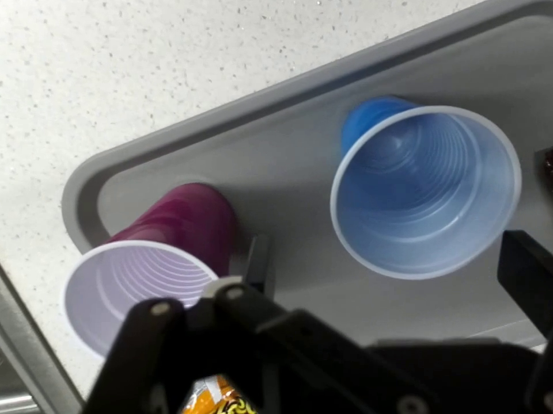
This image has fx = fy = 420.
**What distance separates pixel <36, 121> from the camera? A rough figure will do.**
about 32 cm

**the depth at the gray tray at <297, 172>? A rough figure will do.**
about 32 cm

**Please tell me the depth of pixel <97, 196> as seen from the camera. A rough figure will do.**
about 34 cm

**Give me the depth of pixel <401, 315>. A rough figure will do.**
about 38 cm

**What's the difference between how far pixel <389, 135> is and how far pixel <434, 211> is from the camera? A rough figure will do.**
about 4 cm

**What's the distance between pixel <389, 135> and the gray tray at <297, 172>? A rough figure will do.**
about 7 cm

